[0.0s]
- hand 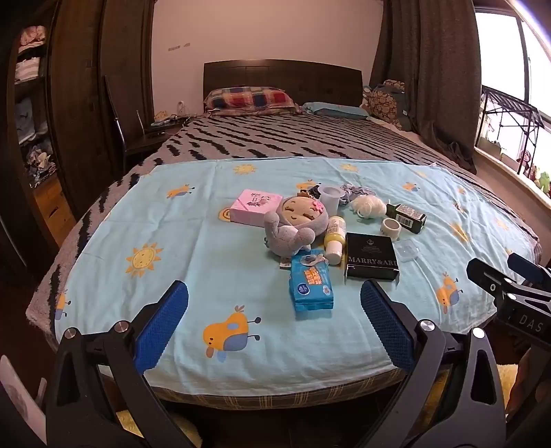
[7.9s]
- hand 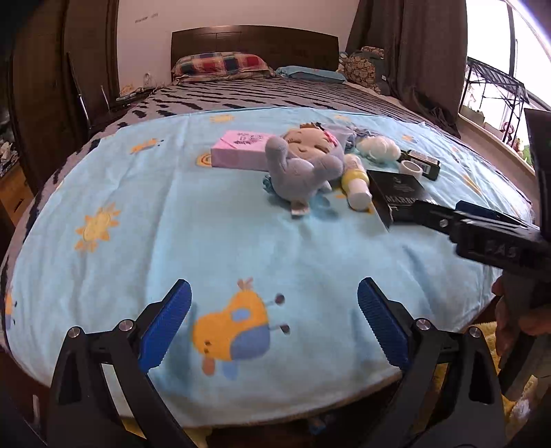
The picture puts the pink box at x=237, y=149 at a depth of 23.2 centimeters.
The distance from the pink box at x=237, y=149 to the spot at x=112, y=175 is 19.3 centimeters.
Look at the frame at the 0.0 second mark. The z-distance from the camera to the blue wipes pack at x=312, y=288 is 20.9 centimeters.
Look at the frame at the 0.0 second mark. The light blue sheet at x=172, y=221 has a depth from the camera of 34.7 centimeters.
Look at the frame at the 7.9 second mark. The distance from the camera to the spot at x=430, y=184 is 24.8 centimeters.
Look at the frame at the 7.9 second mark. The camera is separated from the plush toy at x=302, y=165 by 17.6 centimeters.
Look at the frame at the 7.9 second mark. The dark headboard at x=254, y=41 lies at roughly 128.1 centimeters from the camera.
